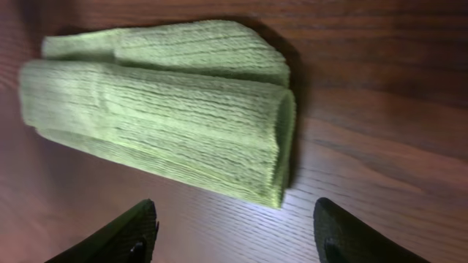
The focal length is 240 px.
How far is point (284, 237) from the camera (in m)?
0.173
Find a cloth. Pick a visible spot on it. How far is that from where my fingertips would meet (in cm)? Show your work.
Where the fingertips would meet: at (231, 217), depth: about 9.5 cm
Cloth: at (195, 128), depth: about 15.9 cm
Forward = object depth - fingertip depth = 15.9 - 9.5 = 6.4 cm
Right of the fingertips: about -2.4 cm
Down from the fingertips: about -3.6 cm
Distance = sqrt(forward^2 + right^2 + down^2) = sqrt(6.4^2 + (-2.4)^2 + (-3.6)^2) = 7.7 cm
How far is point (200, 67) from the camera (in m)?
0.169
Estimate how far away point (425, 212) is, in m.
0.127
